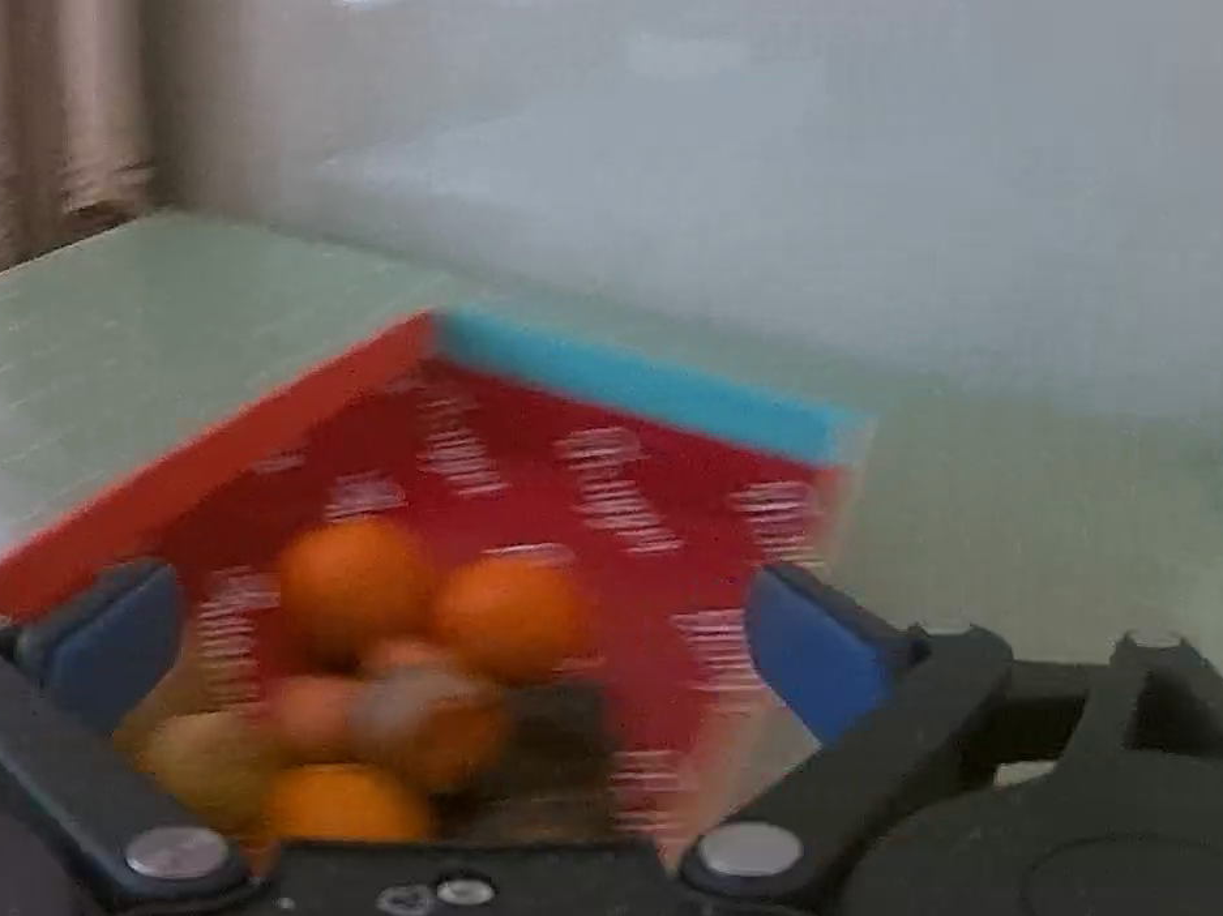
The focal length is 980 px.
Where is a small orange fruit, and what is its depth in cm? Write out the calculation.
Position in the image: (514, 620)
Opposite edges: (433, 621), (589, 621)
Apparent size = 589 - 433 = 156 px
Real size ≈ 4.2 cm
Distance = focal length * real size / apparent size = 980 * 4.2 / 156 = 26.4 cm
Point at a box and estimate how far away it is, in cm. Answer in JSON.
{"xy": [653, 479], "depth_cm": 35.5}
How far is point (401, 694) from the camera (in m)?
0.20
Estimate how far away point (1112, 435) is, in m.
0.41
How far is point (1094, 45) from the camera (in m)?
0.39
